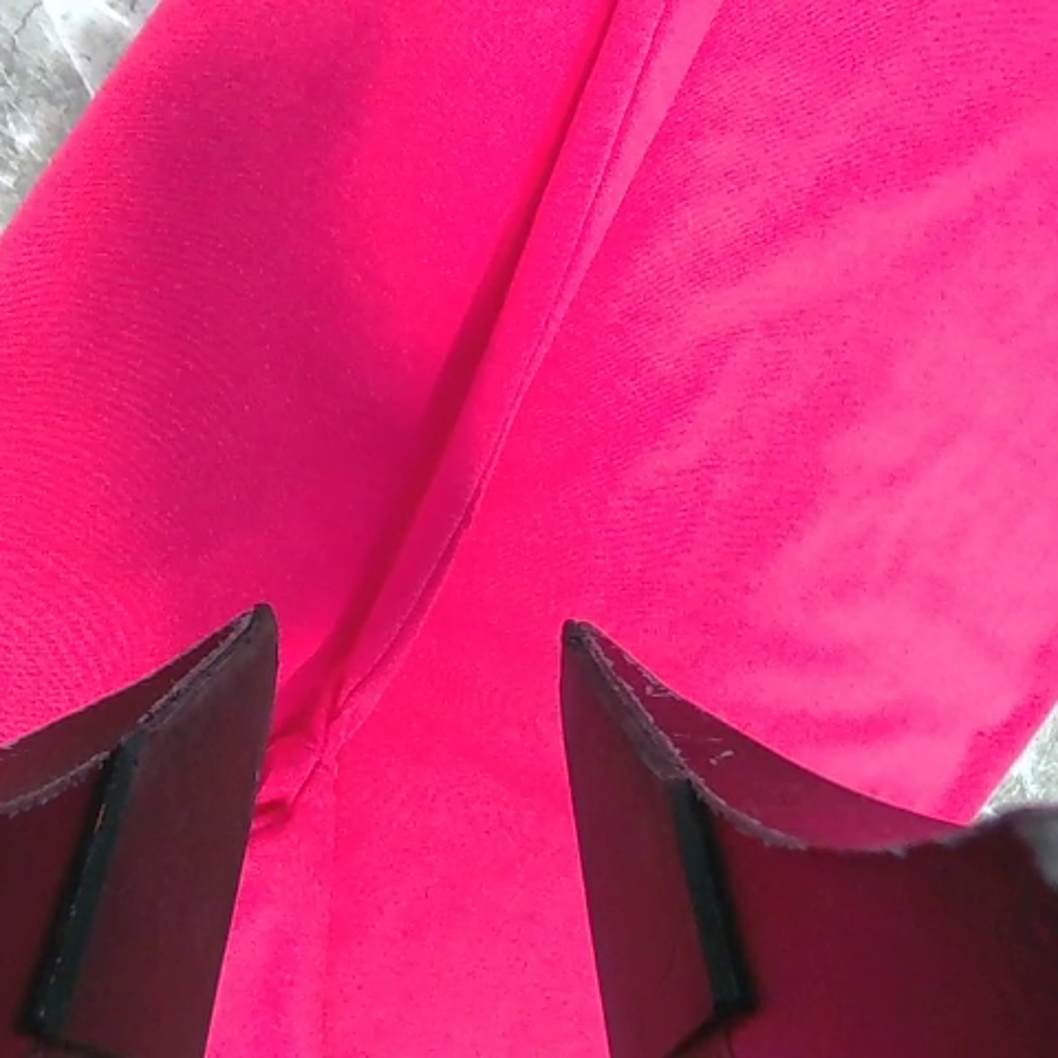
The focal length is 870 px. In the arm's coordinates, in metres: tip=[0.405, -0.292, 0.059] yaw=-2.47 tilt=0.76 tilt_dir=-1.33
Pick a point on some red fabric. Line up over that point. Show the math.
Red fabric: at (715, 331)
Going straight down, the gripper lands at: (355, 580)
Error right in the picture ≈ 0.090 m
Error up in the picture ≈ 0.054 m
Picture right, in the arm's axes = (cos(yaw), sin(yaw)) = (cos(-2.47), sin(-2.47)) = (-0.783, -0.622)
Picture up, in the arm's axes = (-sin(yaw), cos(yaw)) = (0.622, -0.783)
Move = error right · picture right + error up · picture up = 0.090 · (-0.783, -0.622) + 0.054 · (0.622, -0.783) = (-0.037, -0.098) m
Goal = tip + move = (0.405, -0.292) + (-0.037, -0.098) = (0.368, -0.390) m
Length of the move = √((-0.037)² + (-0.098)²) = 0.105 m
Already lined up (within 0.02 m)? 0.105 ≥ 0.02, so no
